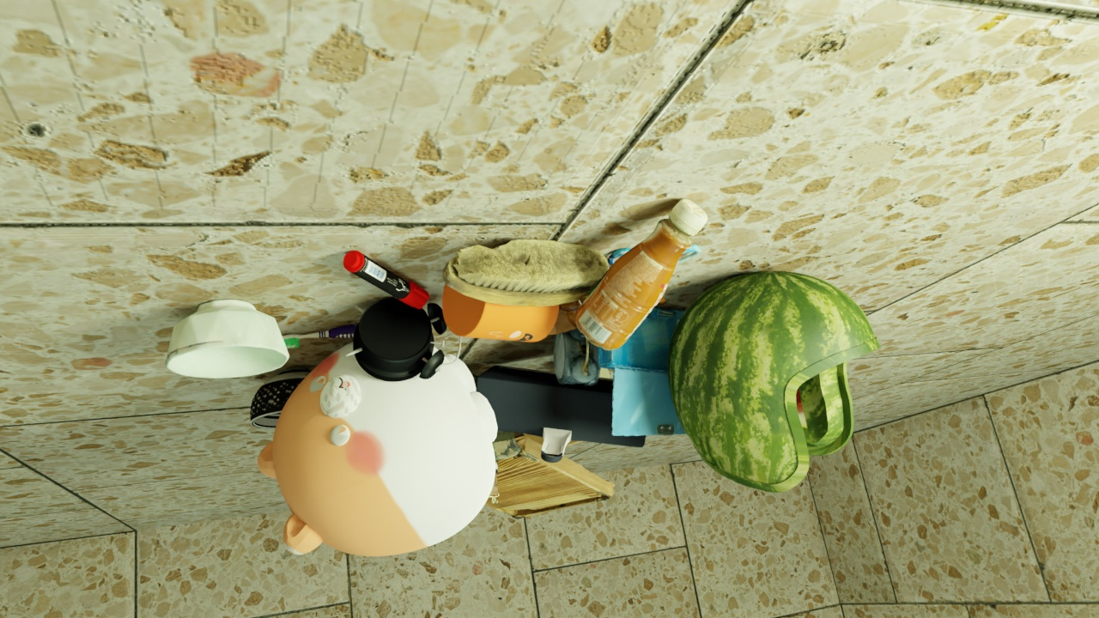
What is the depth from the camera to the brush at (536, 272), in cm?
77.3
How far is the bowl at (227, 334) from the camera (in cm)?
81.1
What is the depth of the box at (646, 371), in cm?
104.4
